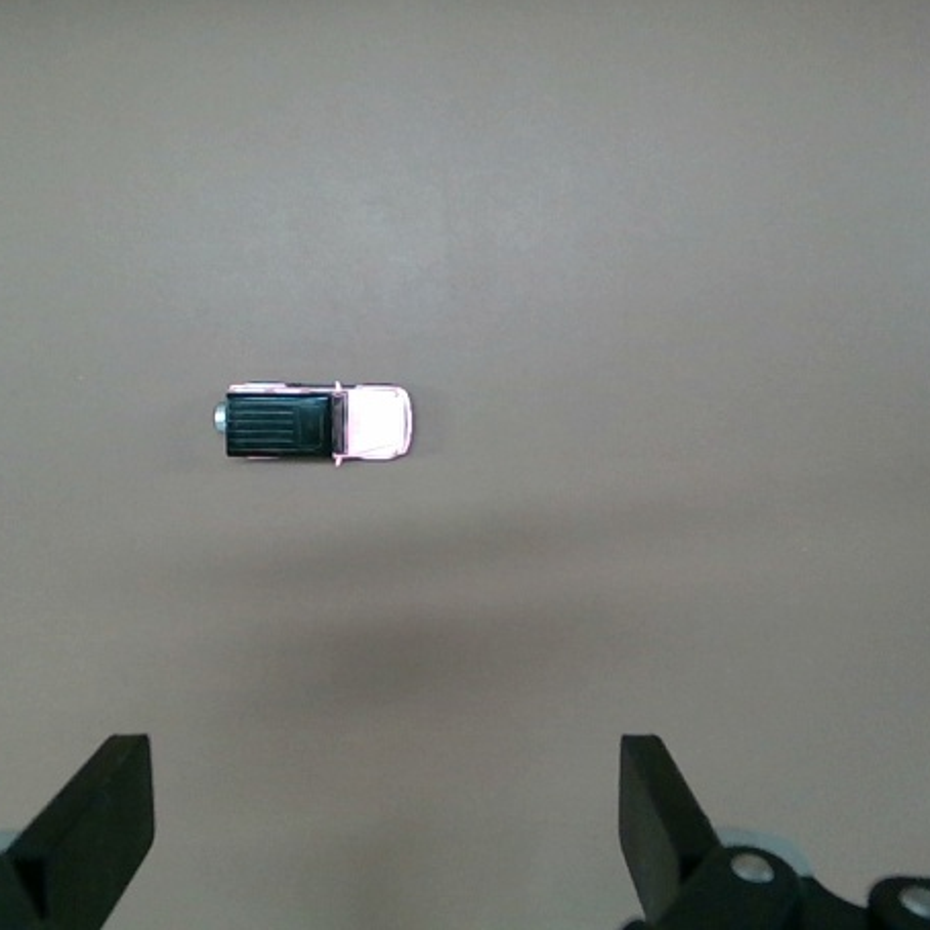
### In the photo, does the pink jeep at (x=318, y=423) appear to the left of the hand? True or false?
true

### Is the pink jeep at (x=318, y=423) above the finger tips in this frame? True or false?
True.

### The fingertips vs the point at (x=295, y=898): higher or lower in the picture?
The fingertips are higher in the picture.

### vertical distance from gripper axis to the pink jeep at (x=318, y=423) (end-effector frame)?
You need 4.6 cm up.

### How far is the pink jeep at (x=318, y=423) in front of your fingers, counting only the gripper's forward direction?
It's 37.1 cm.

